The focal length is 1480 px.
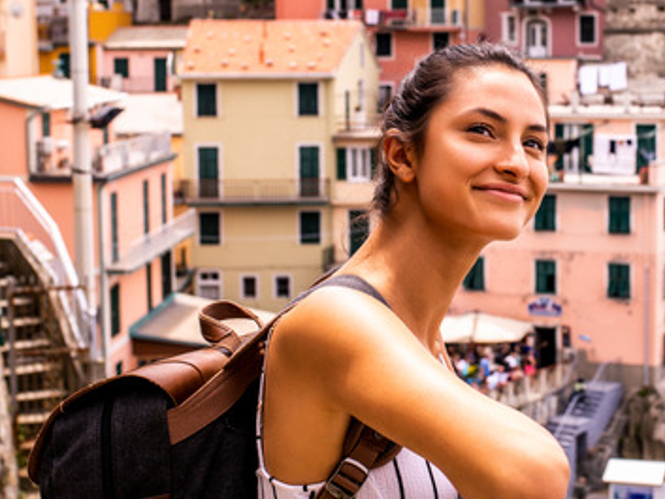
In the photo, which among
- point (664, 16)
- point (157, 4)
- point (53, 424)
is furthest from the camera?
point (157, 4)

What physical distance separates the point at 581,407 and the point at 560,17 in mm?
17620

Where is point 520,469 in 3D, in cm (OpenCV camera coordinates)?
(28, 33, 218)

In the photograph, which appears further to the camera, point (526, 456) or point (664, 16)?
point (664, 16)

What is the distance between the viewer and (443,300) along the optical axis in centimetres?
279

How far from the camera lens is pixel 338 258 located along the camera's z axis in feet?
134

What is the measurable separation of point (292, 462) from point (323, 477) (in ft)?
0.19

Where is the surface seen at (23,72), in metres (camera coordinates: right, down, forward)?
(-6.74, -3.89, 33.39)

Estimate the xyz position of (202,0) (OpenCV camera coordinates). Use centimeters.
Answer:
(-467, -900, 5431)

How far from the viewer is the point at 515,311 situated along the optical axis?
36.4 meters

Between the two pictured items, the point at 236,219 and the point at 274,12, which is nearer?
the point at 236,219

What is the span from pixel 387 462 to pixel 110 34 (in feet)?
166

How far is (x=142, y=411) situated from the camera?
2.56 m

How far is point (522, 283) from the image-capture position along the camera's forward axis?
119 ft

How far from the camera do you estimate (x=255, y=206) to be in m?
39.8

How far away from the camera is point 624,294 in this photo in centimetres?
3563

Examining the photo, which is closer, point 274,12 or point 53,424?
point 53,424

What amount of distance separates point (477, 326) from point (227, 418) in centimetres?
3139

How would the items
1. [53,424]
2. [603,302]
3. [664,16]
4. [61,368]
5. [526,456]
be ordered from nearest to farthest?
[526,456] → [53,424] → [61,368] → [603,302] → [664,16]

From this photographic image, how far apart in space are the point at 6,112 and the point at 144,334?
5.46 meters

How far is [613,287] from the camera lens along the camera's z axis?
35.6 meters

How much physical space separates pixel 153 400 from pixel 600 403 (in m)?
32.1

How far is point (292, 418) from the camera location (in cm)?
247
